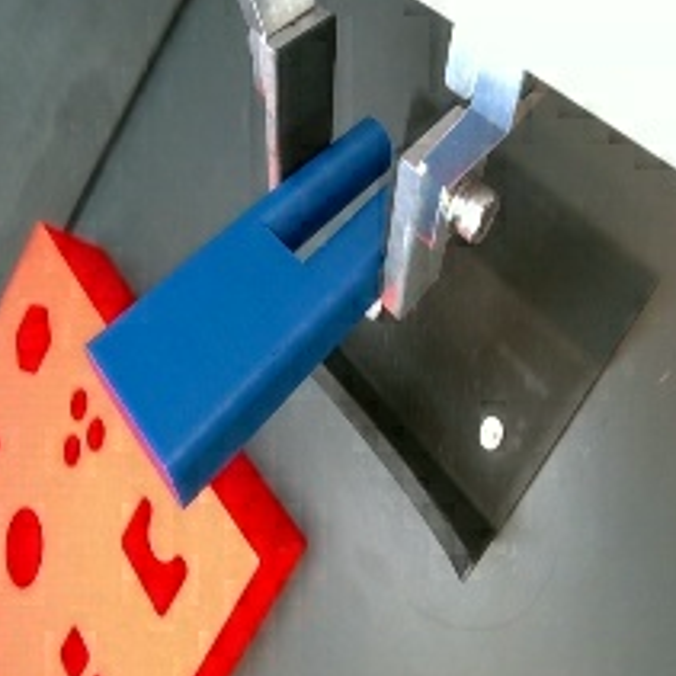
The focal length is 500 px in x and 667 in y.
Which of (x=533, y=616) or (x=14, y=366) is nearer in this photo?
(x=533, y=616)

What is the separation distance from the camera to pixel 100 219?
14.45 inches

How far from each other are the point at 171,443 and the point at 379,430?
11.6 centimetres

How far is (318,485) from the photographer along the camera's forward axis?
27.5 cm

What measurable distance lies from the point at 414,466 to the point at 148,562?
14.6cm

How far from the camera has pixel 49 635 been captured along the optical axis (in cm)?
27.5

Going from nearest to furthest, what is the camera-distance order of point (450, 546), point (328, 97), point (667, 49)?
point (667, 49) < point (328, 97) < point (450, 546)

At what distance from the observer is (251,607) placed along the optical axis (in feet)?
0.830

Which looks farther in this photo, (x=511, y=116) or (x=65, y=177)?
(x=65, y=177)

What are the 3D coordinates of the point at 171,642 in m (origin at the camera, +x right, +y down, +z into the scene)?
(-0.081, 0.112, 0.242)

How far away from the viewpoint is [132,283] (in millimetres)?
346

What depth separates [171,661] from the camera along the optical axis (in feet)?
0.791

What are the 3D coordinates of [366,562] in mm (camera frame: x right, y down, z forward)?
(15, 86, 260)

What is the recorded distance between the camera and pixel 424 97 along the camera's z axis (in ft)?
0.772

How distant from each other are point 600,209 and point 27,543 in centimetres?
34.3

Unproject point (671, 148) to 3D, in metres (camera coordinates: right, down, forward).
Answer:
(0.043, -0.018, 0.066)

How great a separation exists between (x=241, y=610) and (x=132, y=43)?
295mm

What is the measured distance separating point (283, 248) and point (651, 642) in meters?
0.195

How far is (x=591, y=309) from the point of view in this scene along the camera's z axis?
0.214 metres

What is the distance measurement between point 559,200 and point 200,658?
235mm

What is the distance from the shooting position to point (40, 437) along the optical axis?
0.296 meters

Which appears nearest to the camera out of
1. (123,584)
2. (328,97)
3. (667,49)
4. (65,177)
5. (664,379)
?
(667,49)

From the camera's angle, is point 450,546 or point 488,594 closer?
point 450,546
